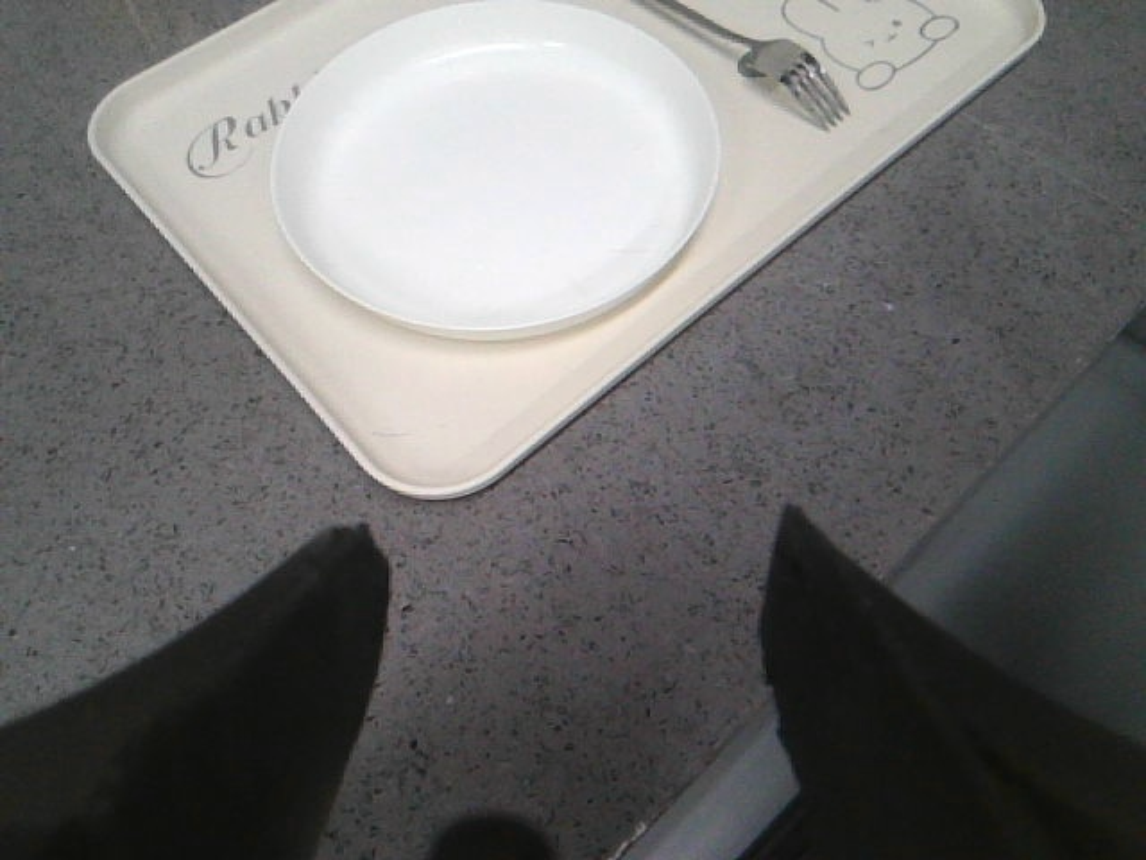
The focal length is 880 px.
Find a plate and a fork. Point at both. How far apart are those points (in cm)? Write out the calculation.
Plate: at (495, 169), depth ≈ 37.9 cm
Fork: at (781, 61), depth ≈ 39.6 cm
Difference across the image ≈ 13.7 cm
Depth difference = 39.6 - 37.9 = 1.7 cm
Distance = √(difference across the image² + depth difference²) = √(13.7² + 1.7²) = 13.8 cm
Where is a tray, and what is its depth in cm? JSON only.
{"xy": [436, 412], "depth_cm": 32.3}
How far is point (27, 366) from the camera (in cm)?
34.3
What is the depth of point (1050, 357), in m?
0.328
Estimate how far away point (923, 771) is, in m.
0.078
